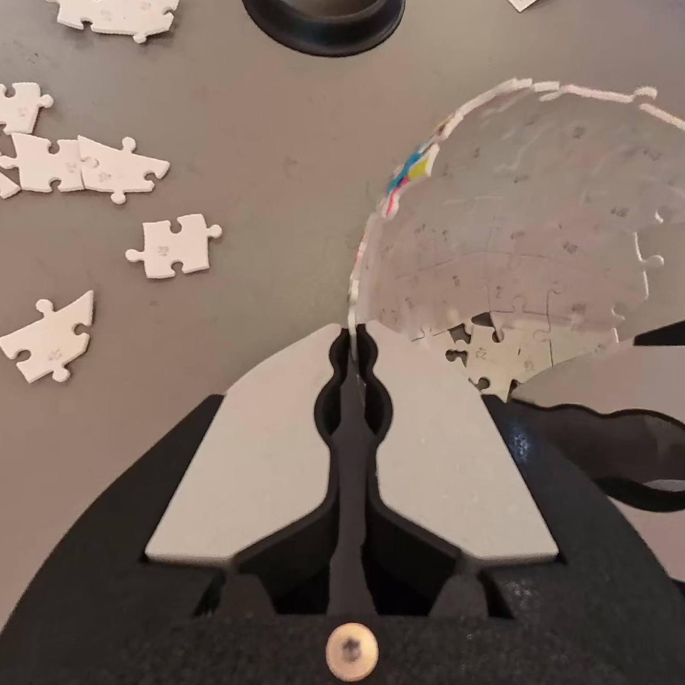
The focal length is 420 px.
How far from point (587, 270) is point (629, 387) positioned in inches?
2.35

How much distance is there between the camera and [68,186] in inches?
7.84

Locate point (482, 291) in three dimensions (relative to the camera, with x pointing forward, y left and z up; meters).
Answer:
(0.189, -0.064, 0.022)

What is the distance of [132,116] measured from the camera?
0.21 m

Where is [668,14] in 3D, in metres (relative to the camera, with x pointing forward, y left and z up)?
(0.260, -0.202, 0.201)

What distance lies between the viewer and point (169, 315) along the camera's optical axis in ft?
0.62

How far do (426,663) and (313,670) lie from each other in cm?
1.3

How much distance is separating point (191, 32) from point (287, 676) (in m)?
0.28

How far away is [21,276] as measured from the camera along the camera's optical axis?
189 mm

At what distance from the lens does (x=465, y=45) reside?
9.53 inches

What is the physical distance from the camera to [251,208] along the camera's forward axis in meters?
0.21

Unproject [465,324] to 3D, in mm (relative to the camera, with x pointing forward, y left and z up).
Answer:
(193, -57, 8)

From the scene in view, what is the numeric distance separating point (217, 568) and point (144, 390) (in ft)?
0.44

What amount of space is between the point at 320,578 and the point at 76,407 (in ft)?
0.40

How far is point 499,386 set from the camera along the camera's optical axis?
0.618 ft

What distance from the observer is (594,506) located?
68mm

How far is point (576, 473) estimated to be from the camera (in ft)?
0.24
